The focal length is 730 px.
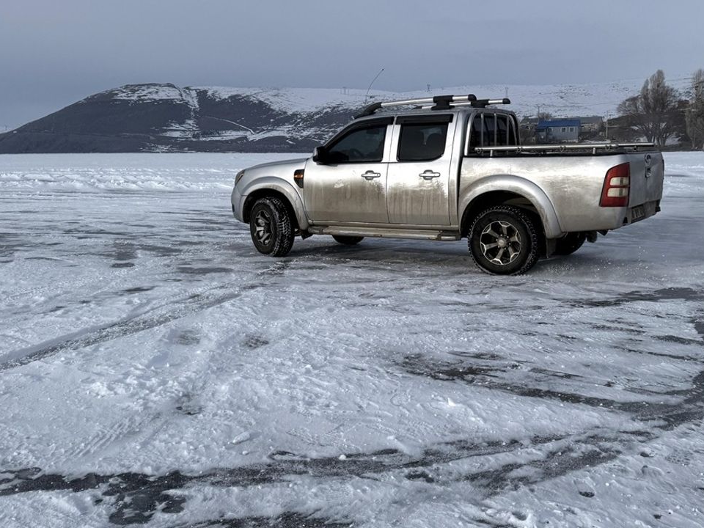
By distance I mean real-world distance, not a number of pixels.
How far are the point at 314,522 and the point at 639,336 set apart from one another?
3520 mm

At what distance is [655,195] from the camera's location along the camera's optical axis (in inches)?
325

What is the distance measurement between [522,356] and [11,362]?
3.42m

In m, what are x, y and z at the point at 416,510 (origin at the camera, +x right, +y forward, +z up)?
(0.25, 2.88, -0.97)

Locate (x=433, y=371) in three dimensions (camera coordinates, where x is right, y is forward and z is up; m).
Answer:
(0.51, 4.59, -0.67)

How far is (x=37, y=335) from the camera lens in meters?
5.50

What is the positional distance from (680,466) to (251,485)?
1875 mm

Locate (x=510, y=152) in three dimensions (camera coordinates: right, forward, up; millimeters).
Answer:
(1809, 8427, 1281)

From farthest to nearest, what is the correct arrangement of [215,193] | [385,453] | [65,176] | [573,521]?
[65,176] > [215,193] > [385,453] > [573,521]

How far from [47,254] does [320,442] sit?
7.30m

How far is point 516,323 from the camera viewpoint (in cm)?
586

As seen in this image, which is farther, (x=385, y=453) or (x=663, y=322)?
(x=663, y=322)

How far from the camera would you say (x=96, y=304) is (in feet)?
21.5

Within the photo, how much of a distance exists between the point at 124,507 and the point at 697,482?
2.36 m

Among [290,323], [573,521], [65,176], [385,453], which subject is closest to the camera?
[573,521]

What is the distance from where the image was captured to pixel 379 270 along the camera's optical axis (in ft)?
27.7

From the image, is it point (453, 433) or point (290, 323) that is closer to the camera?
point (453, 433)

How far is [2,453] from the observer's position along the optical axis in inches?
135

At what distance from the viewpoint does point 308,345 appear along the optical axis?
204 inches

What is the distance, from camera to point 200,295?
23.0 feet

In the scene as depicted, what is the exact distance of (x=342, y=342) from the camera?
527 centimetres

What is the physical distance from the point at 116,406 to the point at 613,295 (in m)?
4.76

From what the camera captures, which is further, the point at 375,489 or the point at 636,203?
the point at 636,203
